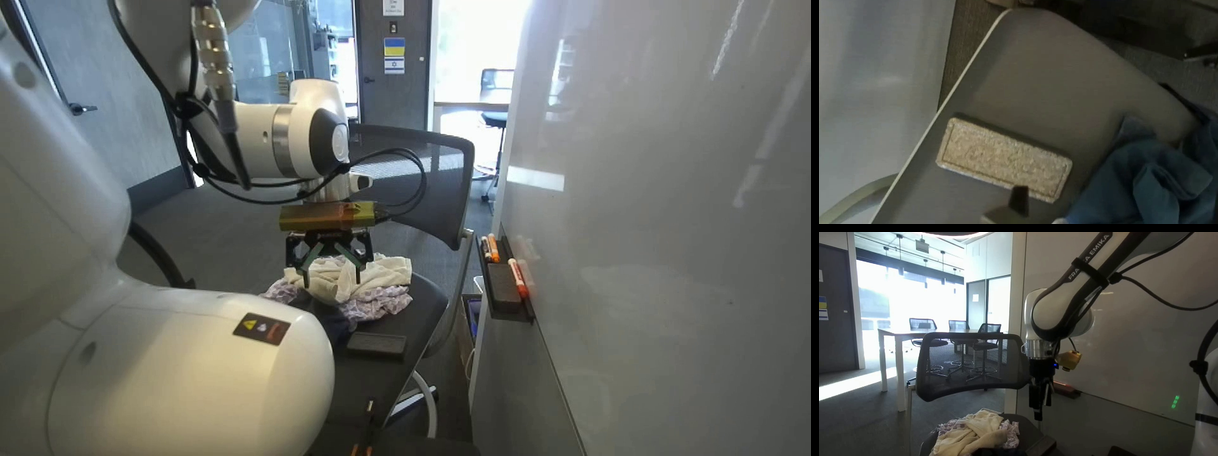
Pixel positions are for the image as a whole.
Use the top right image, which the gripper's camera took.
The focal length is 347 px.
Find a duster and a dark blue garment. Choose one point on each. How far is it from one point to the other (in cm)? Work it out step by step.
Duster: at (1003, 160), depth ~ 33.5 cm
Dark blue garment: at (1160, 204), depth ~ 30.3 cm
Gap across the image ~ 14.7 cm
Depth gap = 33.5 - 30.3 = 3.2 cm
Total distance = sqrt(gap across the image**2 + depth gap**2) = sqrt(14.7**2 + 3.2**2) = 15.0 cm
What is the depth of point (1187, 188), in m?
0.330
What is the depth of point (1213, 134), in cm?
36.0
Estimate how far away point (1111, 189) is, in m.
0.325
